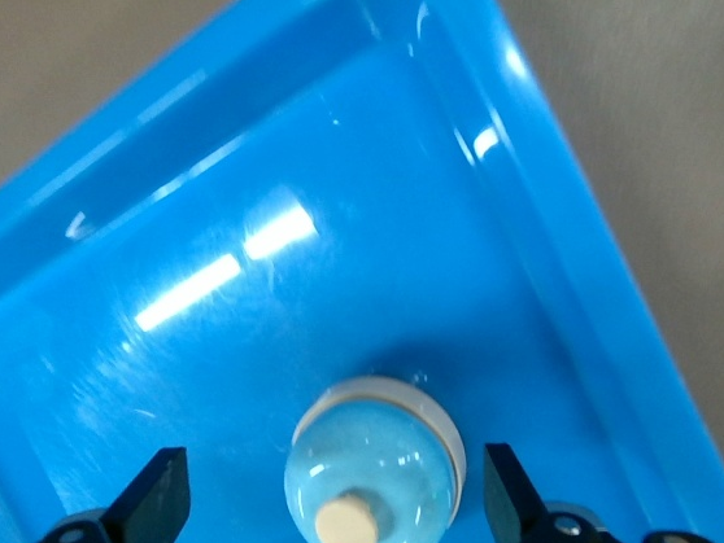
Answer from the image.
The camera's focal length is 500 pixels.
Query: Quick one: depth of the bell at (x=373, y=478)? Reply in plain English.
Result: From the look of it, the bell at (x=373, y=478) is 15.5 centimeters from the camera.
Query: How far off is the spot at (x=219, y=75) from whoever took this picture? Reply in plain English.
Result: Along the camera's viewing axis, the spot at (x=219, y=75) is 15.3 centimeters out.
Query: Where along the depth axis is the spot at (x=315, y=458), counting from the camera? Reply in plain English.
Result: The picture puts the spot at (x=315, y=458) at a depth of 16.3 centimeters.
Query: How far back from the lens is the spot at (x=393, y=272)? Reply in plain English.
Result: In camera coordinates, the spot at (x=393, y=272) has a depth of 17.6 centimeters.
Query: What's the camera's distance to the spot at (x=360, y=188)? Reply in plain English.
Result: The range from the camera to the spot at (x=360, y=188) is 17.4 centimeters.
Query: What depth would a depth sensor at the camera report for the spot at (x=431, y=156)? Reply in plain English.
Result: The spot at (x=431, y=156) has a depth from the camera of 16.5 centimeters.
